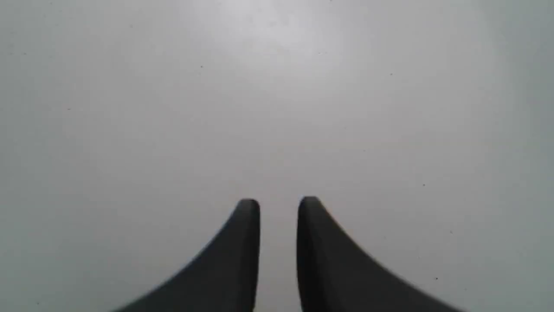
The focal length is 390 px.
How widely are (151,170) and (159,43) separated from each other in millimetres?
76

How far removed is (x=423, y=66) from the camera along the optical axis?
244 millimetres

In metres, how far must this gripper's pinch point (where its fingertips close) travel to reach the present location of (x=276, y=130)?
0.120

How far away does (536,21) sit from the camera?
0.820 ft

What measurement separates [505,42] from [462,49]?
29 mm

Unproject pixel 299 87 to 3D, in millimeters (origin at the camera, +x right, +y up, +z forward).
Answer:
(17, 28, 240)

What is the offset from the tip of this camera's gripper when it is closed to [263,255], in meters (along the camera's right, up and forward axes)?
(-0.007, -0.043, 0.110)

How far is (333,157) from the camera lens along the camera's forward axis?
23.8 cm

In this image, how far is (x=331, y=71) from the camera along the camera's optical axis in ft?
0.791

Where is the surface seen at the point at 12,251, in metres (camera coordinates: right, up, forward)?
(-0.149, -0.068, 0.225)

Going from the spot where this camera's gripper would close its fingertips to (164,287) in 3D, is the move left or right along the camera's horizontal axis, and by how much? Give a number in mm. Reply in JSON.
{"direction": "left", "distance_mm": 21}

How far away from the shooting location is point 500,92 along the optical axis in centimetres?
24.6

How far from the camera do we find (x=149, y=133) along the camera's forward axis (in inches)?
9.18

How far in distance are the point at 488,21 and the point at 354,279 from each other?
9.23 inches

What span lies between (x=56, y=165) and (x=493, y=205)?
26.3 centimetres

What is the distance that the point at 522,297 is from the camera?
0.780ft

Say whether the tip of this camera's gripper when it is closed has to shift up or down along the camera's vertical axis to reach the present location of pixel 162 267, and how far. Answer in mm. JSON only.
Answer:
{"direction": "down", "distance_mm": 49}

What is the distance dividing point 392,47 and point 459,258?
0.135m

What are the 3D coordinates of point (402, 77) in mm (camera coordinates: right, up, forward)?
(81, 34, 243)

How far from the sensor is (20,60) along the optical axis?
0.761 ft

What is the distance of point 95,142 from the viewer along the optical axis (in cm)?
23.1

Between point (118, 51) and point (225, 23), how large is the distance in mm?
66
